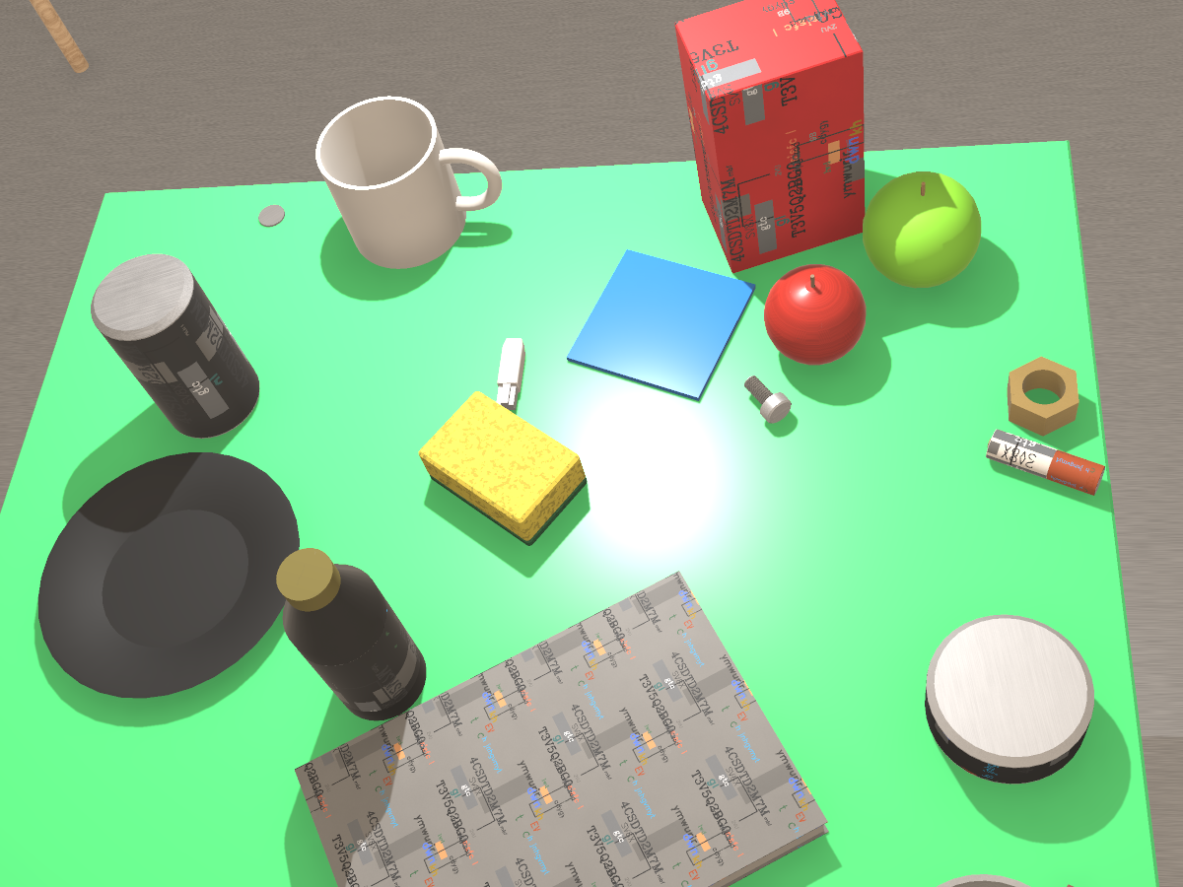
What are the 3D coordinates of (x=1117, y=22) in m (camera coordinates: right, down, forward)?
(0.797, -0.639, 2.187)

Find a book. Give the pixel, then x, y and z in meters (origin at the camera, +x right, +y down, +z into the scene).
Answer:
[573, 768], at (-0.010, 0.177, 0.787)

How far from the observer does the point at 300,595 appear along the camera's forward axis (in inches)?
28.82

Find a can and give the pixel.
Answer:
(1009, 699)

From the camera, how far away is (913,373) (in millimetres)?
903

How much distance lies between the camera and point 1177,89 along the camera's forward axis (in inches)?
82.69

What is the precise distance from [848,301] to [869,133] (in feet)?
4.448

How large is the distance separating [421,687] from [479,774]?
7.4 cm

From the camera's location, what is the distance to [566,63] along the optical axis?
2.339m

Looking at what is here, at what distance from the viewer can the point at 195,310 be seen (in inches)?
34.86

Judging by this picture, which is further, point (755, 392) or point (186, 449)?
point (186, 449)

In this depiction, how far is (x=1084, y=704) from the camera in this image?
74.1cm

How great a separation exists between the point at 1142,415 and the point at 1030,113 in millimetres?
536

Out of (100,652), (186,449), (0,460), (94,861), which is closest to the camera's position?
(94,861)

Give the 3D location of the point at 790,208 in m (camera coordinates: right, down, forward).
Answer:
(0.128, -0.151, 0.927)

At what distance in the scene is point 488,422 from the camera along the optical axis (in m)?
0.898

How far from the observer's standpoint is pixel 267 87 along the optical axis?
2428 mm

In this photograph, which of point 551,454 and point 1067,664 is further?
point 551,454

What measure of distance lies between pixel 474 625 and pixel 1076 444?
0.374 m
